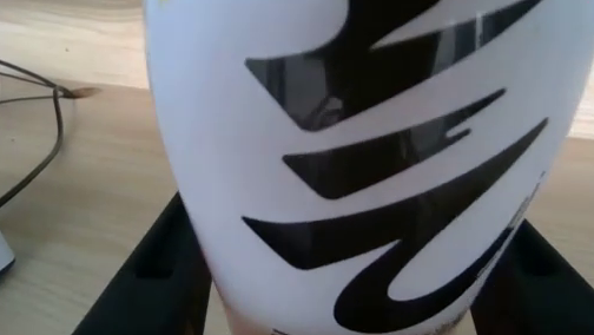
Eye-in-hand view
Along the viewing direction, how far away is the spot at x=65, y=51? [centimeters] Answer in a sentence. The distance between the lens and the spot at x=65, y=51 is 57.2 cm.
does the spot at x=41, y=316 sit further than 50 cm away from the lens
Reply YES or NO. NO
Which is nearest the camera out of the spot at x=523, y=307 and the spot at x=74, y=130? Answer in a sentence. Of the two, the spot at x=523, y=307 and the spot at x=74, y=130, the one nearest the camera is the spot at x=523, y=307.
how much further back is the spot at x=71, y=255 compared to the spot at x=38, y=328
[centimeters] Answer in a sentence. Taking the spot at x=38, y=328 as the reference, the spot at x=71, y=255 is farther away by 4.7 cm.
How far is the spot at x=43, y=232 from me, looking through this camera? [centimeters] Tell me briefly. The spot at x=43, y=232 sits 25.1 cm from the camera.
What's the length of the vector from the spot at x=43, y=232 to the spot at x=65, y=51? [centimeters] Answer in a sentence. Measured in 3D, the distance from the spot at x=43, y=232 to the spot at x=65, y=51 is 42.2 cm.
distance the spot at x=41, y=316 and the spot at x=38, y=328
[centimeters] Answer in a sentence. The segment joining the spot at x=41, y=316 and the spot at x=38, y=328 has a length of 0.7 cm.
